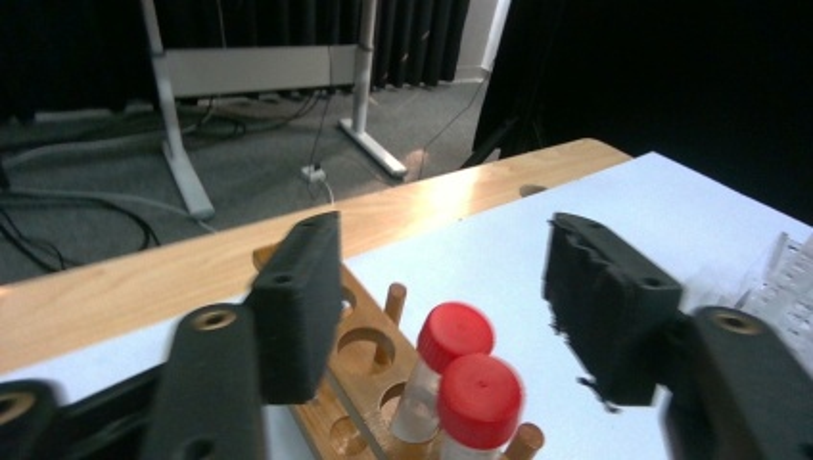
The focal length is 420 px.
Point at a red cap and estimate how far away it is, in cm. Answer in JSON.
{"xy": [482, 388], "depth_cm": 10.1}
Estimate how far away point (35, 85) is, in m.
1.53
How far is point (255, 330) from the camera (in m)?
0.07
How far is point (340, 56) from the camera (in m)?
1.65
